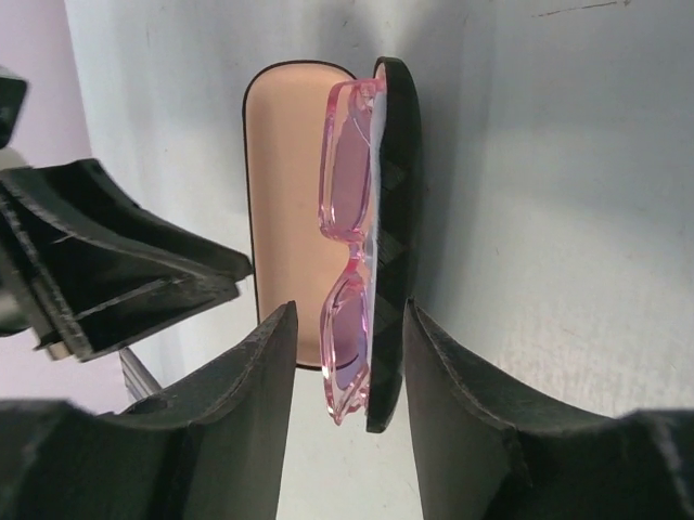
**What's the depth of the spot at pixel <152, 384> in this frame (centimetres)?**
Close to 71.5cm.

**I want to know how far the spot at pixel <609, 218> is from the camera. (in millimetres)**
The depth is 148mm.

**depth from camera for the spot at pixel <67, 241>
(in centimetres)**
Its depth is about 23.6cm.

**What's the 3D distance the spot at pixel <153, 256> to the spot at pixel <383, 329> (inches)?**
About 5.2in.

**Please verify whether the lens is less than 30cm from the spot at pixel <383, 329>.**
Yes

